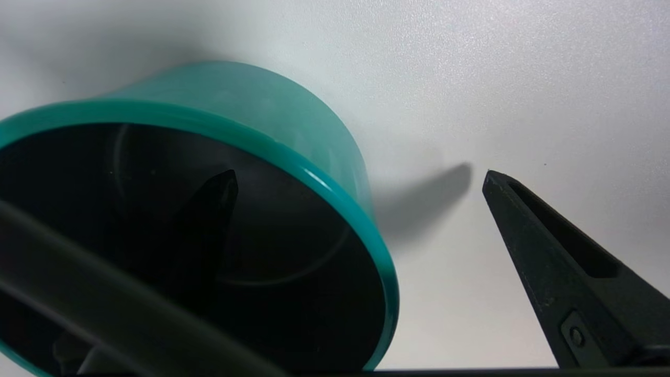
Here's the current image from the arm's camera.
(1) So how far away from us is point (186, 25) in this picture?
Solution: The depth is 114 millimetres.
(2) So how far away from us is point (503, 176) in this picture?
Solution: The depth is 119 millimetres.
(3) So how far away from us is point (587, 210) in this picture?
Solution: The depth is 146 millimetres.
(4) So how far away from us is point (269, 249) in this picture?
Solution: The depth is 159 millimetres.
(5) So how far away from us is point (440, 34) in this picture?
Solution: The depth is 113 millimetres.
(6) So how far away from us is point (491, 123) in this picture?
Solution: The depth is 128 millimetres.
